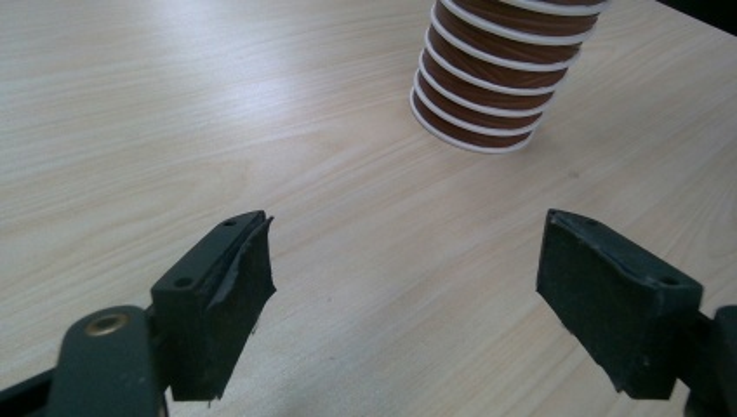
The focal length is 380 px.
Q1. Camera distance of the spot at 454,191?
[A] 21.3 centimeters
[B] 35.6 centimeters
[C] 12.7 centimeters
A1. [A]

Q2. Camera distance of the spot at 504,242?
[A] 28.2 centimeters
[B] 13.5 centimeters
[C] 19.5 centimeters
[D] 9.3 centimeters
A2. [C]

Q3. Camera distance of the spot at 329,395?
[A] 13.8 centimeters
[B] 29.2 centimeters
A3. [A]

